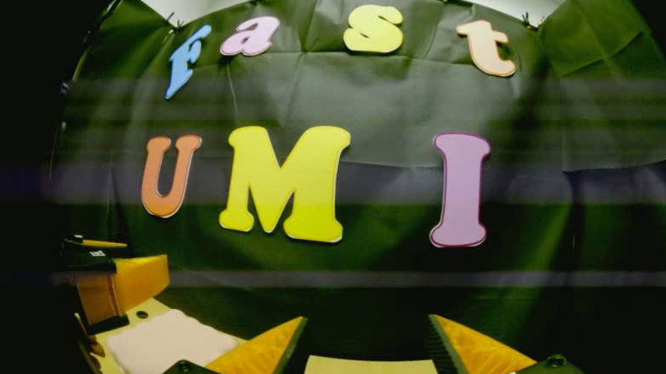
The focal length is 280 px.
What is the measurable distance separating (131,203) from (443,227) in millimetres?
1189

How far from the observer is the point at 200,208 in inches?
32.90

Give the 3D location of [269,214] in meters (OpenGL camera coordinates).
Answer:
(-0.170, -0.078, -0.731)

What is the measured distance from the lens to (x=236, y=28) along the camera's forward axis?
0.965 metres

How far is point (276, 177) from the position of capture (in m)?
0.743

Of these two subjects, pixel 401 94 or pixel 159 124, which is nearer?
pixel 401 94

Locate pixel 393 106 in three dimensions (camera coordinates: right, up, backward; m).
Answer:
(0.157, 0.251, -0.723)

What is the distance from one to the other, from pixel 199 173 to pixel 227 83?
381 millimetres

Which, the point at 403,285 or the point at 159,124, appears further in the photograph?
the point at 159,124

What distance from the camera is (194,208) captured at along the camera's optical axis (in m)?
0.849

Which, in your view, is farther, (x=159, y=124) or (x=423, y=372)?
(x=159, y=124)

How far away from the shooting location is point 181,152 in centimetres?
92.2

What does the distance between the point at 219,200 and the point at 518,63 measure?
1116mm

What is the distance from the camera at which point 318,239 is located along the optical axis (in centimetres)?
68.4

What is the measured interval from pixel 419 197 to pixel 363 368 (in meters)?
0.542

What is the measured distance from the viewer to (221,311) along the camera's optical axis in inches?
30.02

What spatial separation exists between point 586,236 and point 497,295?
1.343 feet

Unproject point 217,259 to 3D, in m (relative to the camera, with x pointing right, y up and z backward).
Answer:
(-0.357, -0.239, -0.782)

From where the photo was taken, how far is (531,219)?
657 millimetres

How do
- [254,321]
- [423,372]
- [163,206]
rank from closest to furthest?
[423,372] < [254,321] < [163,206]

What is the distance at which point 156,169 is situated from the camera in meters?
0.957

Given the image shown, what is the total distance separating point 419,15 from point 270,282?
1.086m

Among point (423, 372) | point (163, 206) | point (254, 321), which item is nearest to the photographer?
point (423, 372)
